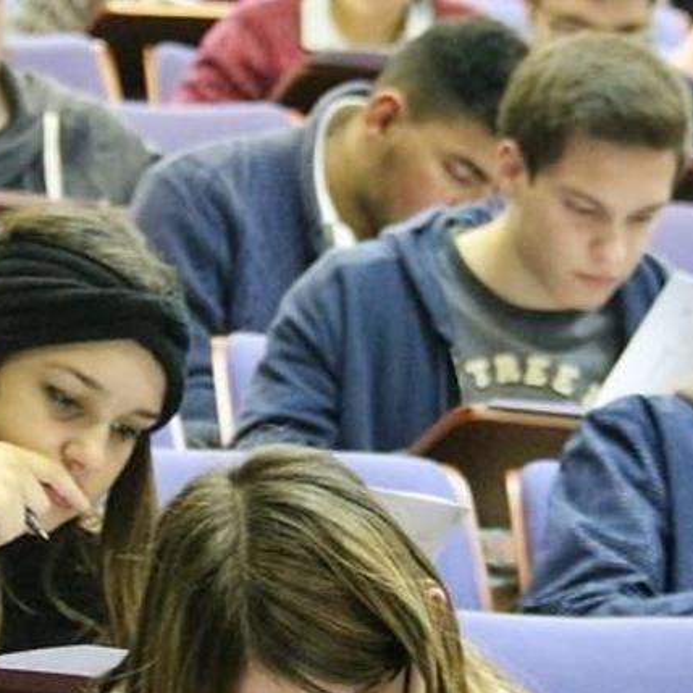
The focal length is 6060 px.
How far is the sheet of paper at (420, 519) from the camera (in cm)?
490.3
